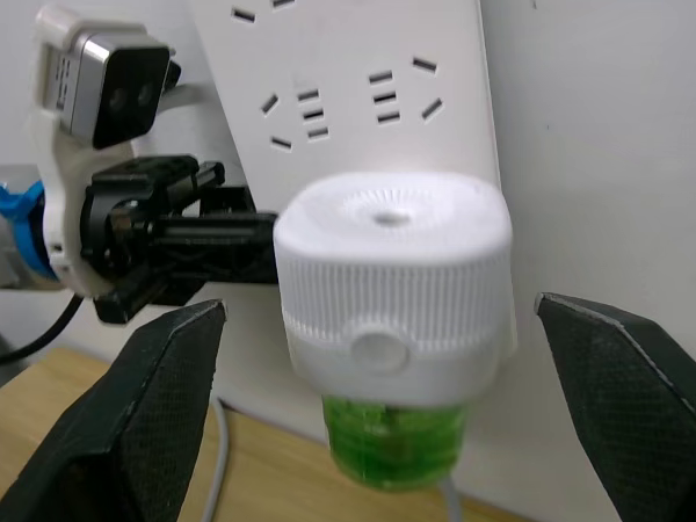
Which object lies further away from the lens, the spot at pixel column 74, row 56 or the small white rounded heater seen at column 394, row 290? Answer in a sentence.
In terms of distance to the camera, between the spot at pixel column 74, row 56 and the small white rounded heater seen at column 394, row 290 the larger belongs to the spot at pixel column 74, row 56.
Straight-line distance, the spot at pixel column 209, row 179 to the small white rounded heater seen at column 394, row 290? Answer in a sentence.
From the spot at pixel column 209, row 179 to the small white rounded heater seen at column 394, row 290 it is 14.1 cm.
What distance is there between the spot at pixel column 558, row 305 and the spot at pixel column 397, row 520? Answer in a sentence.
The spot at pixel column 558, row 305 and the spot at pixel column 397, row 520 are 27.1 cm apart.
Depth to the spot at pixel column 254, row 6, please. Answer in a sentence.
The depth of the spot at pixel column 254, row 6 is 13.9 cm.
Which is nearer in depth, the spot at pixel column 35, row 209 or the spot at pixel column 422, row 354? Answer in a sentence.
The nearer to the camera, of the spot at pixel column 35, row 209 and the spot at pixel column 422, row 354, is the spot at pixel column 422, row 354.
